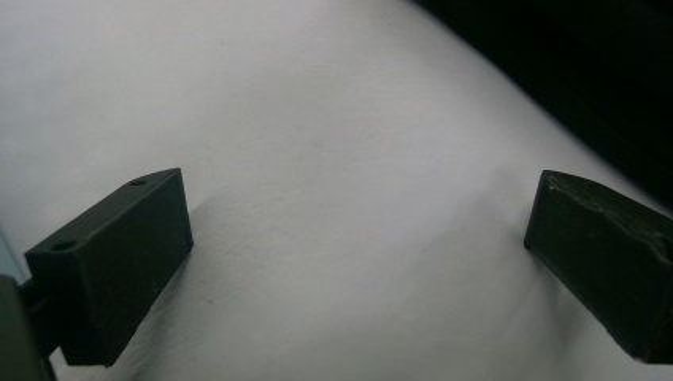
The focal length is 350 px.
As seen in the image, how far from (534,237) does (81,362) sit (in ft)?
0.318

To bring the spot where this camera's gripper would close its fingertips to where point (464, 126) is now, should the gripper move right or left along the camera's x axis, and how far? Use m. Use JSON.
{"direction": "right", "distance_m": 0.038}

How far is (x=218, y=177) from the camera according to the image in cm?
10.4

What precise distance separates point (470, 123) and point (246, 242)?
81 mm

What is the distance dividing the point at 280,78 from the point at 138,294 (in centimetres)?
8.2

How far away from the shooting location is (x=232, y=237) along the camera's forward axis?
97 mm

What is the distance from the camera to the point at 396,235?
9.8 centimetres

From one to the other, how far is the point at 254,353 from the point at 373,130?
0.073 m

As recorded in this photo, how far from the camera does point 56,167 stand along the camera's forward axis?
0.105 m

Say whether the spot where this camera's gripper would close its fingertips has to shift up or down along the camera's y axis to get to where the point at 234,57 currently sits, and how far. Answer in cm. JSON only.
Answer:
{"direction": "up", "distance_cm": 4.3}

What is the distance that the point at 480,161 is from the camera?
4.27 inches

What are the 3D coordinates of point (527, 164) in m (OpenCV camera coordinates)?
(0.061, -0.008, 0.109)

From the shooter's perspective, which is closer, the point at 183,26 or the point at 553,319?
the point at 553,319

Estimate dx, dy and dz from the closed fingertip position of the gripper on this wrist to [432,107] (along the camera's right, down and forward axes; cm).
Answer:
(2.8, -2.4, 0.9)

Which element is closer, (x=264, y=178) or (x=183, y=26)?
(x=264, y=178)

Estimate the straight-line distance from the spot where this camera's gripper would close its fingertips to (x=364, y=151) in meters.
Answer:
0.009

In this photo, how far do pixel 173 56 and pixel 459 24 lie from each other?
10.8cm

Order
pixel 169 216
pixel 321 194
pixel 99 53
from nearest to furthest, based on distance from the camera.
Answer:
pixel 169 216, pixel 321 194, pixel 99 53

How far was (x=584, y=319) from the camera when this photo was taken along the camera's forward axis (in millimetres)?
90

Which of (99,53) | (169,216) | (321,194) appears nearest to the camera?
(169,216)

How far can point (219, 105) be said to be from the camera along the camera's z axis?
0.115m

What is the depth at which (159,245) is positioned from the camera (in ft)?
0.240

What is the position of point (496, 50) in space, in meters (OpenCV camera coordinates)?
(0.059, -0.052, 0.127)

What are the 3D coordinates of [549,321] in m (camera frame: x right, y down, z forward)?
(0.056, 0.034, 0.089)

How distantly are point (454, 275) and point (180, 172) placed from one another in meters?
0.076

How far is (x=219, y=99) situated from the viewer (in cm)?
11.6
